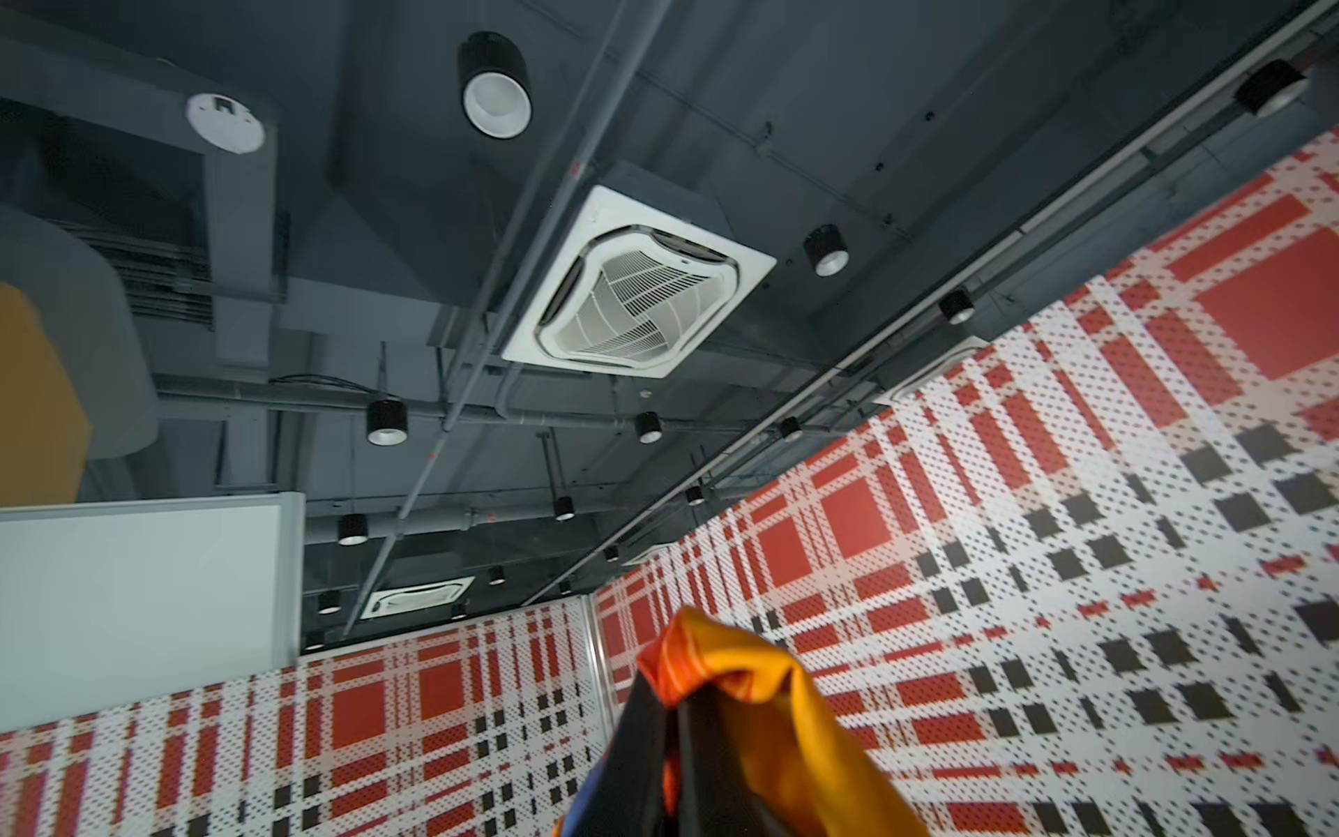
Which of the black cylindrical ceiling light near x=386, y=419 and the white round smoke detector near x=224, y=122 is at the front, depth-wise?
The white round smoke detector.

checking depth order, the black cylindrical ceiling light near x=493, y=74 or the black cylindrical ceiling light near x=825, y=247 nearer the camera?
The black cylindrical ceiling light near x=493, y=74.

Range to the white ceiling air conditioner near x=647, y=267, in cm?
186.5 cm.

